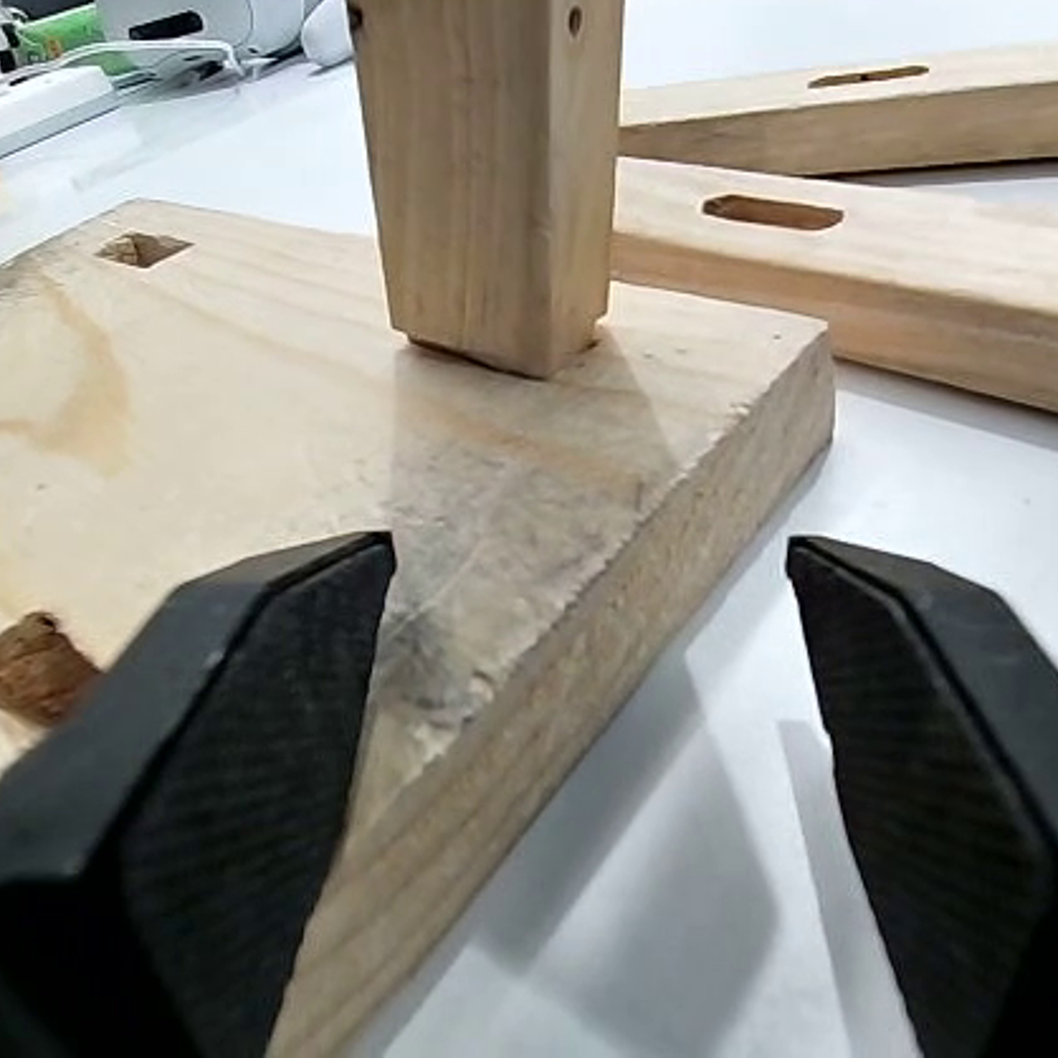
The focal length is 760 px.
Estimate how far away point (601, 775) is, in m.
0.109
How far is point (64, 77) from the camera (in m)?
0.545
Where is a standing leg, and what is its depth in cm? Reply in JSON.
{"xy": [487, 97], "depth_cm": 11.6}
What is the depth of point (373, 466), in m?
0.120
